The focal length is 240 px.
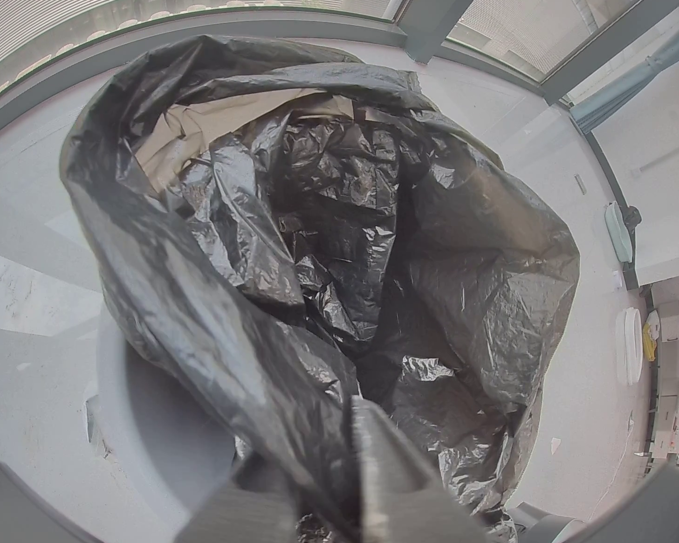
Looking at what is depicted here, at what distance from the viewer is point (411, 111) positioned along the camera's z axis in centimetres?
9.8

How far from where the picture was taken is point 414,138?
107mm

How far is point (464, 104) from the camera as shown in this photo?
0.631 metres

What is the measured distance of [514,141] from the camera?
0.694 m

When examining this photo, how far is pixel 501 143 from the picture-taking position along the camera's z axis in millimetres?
647

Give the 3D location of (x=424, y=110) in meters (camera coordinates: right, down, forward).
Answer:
(0.041, -0.076, 0.099)

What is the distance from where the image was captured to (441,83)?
62.0cm

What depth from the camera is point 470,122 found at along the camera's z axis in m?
0.607

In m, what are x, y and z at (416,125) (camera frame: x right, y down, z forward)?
(0.036, -0.068, 0.101)

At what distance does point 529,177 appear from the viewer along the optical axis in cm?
66.0

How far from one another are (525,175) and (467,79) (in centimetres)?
42.9

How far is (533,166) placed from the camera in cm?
70.4

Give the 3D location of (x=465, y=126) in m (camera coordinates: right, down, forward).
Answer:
(0.363, -0.413, 0.589)
